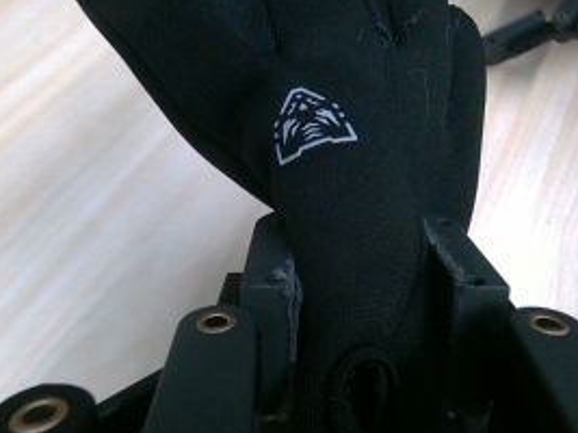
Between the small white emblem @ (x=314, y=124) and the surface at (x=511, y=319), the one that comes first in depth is the surface at (x=511, y=319).
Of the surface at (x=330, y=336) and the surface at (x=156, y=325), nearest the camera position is the surface at (x=330, y=336).
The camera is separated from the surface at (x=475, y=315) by 7.5 centimeters.
